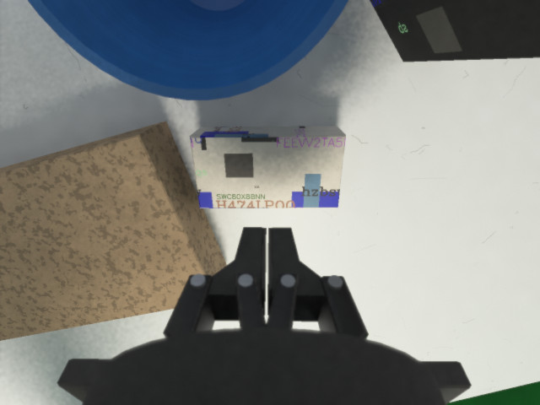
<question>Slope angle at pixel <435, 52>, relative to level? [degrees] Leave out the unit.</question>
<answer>90</answer>
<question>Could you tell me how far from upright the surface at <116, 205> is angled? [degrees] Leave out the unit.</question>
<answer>90</answer>
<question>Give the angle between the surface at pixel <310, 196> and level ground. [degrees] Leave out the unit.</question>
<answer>0</answer>
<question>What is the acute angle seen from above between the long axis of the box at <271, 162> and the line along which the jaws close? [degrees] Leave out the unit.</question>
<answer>1</answer>
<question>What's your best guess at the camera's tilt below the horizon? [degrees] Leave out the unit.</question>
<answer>64</answer>
